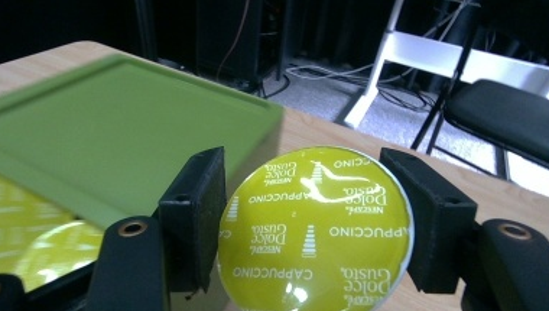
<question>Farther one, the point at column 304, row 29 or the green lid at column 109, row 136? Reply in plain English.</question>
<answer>Of the point at column 304, row 29 and the green lid at column 109, row 136, the more distant from the viewpoint is the point at column 304, row 29.</answer>
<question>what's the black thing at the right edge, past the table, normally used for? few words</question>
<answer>Sitting on</answer>
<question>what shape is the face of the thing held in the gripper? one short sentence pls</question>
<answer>It's round.</answer>
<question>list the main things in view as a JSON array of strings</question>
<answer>["coffee capsule", "black gripper fingers", "green box", "wooden table", "black chair", "white frame", "cables"]</answer>
